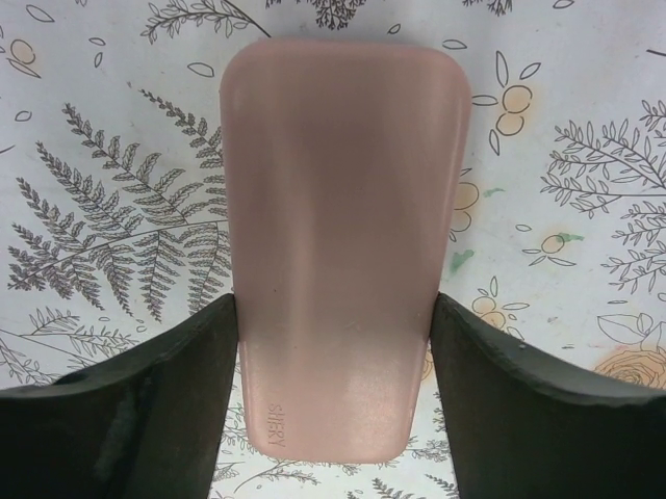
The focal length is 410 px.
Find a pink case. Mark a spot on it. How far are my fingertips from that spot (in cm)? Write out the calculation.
Where the fingertips would meet: at (332, 307), depth: about 14.9 cm
Pink case: at (343, 178), depth: about 11.8 cm
Ahead = object depth - fingertip depth = 11.8 - 14.9 = -3.1 cm
Right of the fingertips: about 0.4 cm
Down from the fingertips: about -4.1 cm
Distance = sqrt(ahead^2 + right^2 + down^2) = sqrt((-3.1)^2 + 0.4^2 + (-4.1)^2) = 5.2 cm
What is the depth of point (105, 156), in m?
0.15
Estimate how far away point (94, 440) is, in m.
0.06
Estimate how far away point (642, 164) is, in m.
0.14
